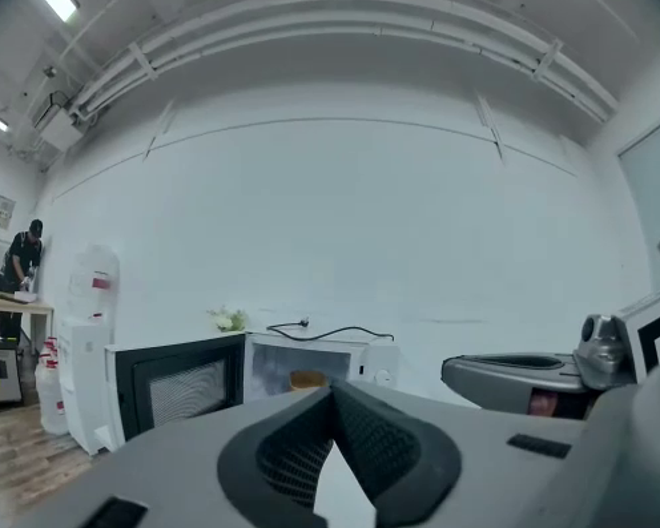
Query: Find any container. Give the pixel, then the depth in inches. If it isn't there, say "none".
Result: <305, 379>, 25.0 in
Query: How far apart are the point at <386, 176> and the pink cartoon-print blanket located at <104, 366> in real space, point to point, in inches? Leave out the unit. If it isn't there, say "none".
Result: none
